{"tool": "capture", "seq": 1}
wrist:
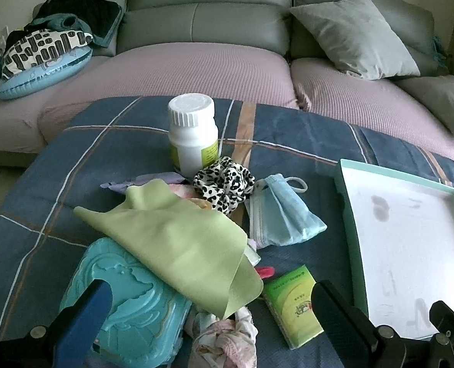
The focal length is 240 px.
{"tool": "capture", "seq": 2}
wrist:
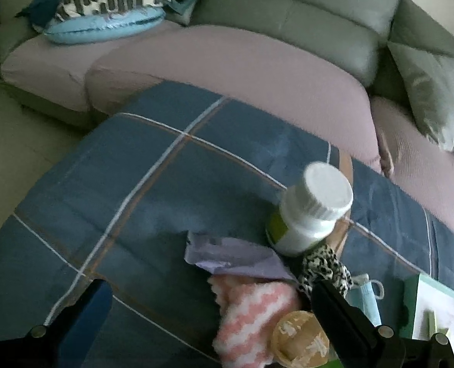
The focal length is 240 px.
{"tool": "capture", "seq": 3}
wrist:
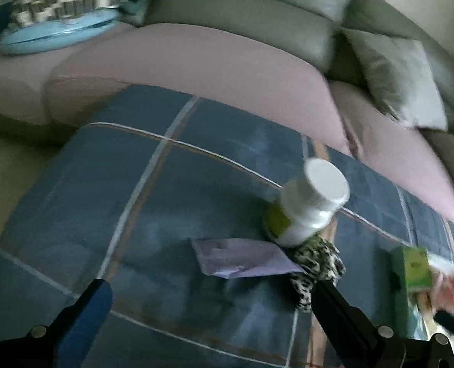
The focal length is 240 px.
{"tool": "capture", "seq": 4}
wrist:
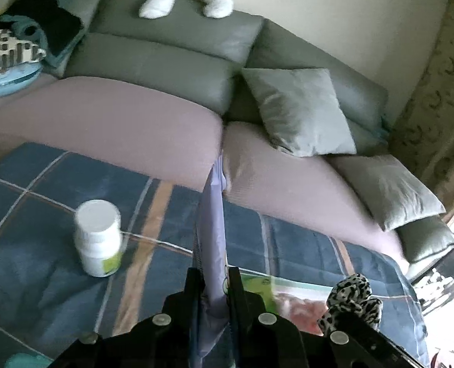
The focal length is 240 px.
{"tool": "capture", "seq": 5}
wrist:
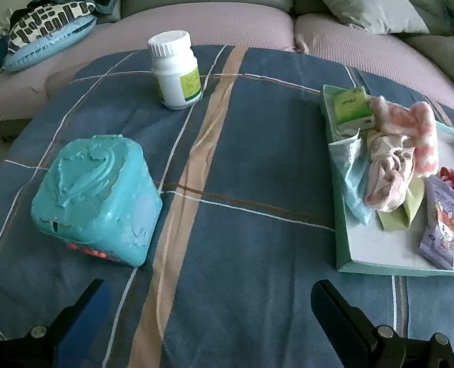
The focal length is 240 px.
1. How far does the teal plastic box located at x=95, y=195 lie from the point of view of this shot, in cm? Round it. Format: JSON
{"value_cm": 12}
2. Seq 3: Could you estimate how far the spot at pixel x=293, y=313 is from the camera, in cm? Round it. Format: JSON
{"value_cm": 21}
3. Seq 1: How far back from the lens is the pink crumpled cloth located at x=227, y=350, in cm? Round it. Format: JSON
{"value_cm": 12}
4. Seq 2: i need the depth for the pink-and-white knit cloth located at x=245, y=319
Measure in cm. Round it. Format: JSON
{"value_cm": 15}
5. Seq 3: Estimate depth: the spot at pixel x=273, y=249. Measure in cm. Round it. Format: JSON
{"value_cm": 22}
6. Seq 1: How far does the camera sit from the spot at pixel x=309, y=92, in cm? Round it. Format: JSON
{"value_cm": 55}
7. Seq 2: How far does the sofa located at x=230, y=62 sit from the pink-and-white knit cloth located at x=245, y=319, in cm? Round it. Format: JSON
{"value_cm": 53}
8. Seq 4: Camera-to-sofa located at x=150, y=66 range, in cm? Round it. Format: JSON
{"value_cm": 84}
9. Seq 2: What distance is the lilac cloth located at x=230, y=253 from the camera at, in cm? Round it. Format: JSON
{"value_cm": 21}
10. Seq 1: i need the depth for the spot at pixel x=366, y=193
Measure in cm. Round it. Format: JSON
{"value_cm": 29}
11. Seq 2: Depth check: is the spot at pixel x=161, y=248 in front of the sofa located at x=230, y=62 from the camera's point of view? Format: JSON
{"value": true}
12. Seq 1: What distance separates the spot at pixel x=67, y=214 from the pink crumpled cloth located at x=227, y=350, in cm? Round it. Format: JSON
{"value_cm": 24}
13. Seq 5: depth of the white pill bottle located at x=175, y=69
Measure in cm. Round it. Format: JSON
{"value_cm": 25}
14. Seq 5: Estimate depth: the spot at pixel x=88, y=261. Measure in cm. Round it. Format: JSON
{"value_cm": 18}
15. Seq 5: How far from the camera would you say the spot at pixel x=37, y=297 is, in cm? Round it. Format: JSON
{"value_cm": 15}
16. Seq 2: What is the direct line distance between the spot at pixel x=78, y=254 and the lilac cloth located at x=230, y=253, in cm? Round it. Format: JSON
{"value_cm": 15}
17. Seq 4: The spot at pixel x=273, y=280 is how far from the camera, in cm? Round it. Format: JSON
{"value_cm": 31}
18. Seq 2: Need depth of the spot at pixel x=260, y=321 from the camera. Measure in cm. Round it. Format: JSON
{"value_cm": 16}
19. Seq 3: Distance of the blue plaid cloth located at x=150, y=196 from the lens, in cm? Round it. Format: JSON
{"value_cm": 24}
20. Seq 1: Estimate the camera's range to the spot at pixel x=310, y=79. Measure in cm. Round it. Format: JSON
{"value_cm": 62}
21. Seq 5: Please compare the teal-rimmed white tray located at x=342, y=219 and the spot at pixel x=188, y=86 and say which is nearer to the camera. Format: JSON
{"value": "teal-rimmed white tray located at x=342, y=219"}
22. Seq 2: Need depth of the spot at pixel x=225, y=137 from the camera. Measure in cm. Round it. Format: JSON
{"value_cm": 32}
